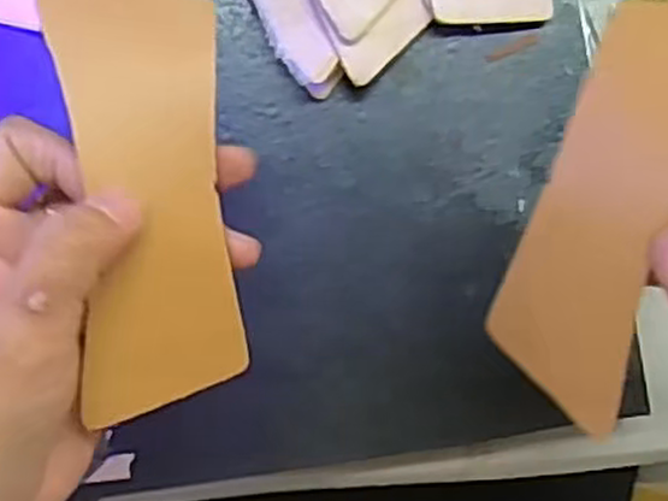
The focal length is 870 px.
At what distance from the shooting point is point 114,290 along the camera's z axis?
10.20 inches

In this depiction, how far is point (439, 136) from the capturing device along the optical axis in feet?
1.249

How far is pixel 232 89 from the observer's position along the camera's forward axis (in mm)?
378

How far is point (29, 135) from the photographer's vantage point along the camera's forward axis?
26.1cm

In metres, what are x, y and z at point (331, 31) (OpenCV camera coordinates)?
(-0.001, -0.093, 0.364)

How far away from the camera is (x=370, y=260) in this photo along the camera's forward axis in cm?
37.3

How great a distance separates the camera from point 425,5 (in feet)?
1.231

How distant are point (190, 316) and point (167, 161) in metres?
0.048

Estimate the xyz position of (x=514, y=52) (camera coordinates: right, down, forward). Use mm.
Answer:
(79, -88, 379)

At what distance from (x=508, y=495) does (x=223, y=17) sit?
30.9 cm

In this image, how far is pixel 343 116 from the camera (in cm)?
38.1

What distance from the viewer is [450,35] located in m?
0.382

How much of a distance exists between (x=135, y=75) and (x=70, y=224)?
0.052m

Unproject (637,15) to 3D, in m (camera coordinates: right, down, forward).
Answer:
(0.090, -0.071, 0.257)

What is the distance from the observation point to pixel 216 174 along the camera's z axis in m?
0.265

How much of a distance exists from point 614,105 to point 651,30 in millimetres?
24
